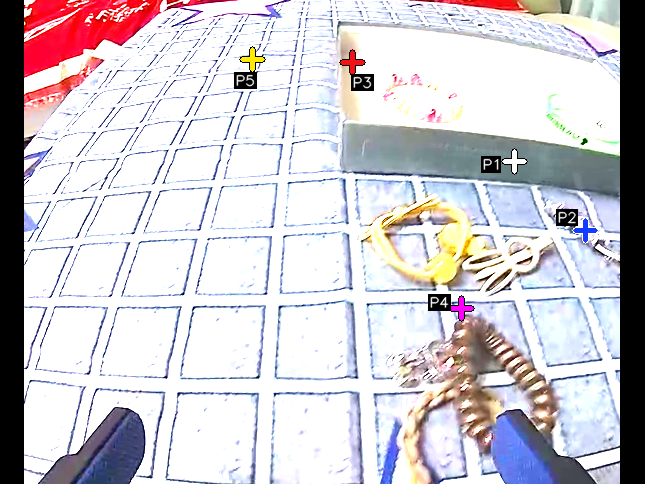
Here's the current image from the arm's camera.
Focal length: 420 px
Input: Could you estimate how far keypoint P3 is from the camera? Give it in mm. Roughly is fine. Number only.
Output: 367
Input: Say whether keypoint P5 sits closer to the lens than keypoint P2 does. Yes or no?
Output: no
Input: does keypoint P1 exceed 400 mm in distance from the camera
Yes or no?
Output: no
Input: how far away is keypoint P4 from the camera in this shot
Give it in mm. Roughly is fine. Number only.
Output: 183
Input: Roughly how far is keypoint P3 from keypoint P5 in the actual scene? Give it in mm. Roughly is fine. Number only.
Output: 99
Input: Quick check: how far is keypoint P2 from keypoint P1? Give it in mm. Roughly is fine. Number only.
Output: 60
